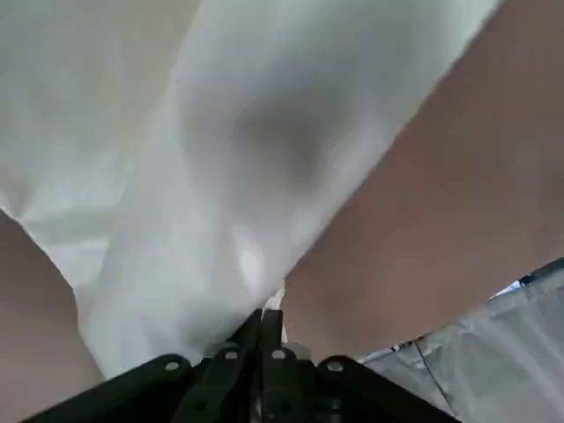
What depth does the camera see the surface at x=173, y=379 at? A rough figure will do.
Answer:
~10 centimetres
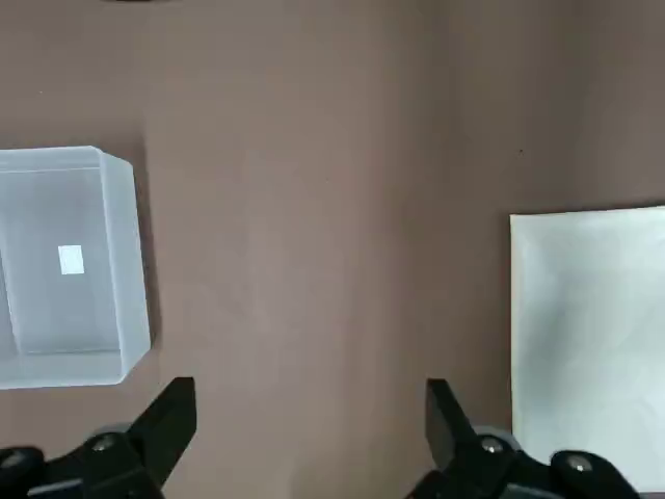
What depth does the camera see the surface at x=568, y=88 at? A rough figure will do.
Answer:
~60 centimetres
